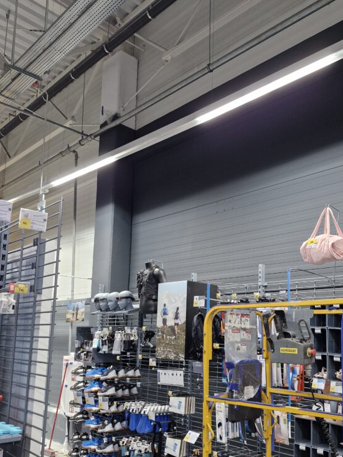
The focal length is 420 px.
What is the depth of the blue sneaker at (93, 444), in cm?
525.5
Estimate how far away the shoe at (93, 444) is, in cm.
525.5
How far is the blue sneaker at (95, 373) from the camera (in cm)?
531.9
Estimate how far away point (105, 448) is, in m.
4.95
